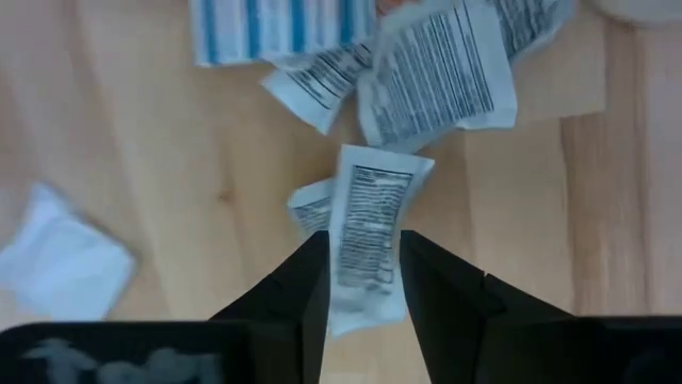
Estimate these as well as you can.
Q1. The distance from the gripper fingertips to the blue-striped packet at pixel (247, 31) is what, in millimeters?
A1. ~82 mm

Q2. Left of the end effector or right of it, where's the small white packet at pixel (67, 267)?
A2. left

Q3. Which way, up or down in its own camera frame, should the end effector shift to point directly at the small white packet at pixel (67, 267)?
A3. down

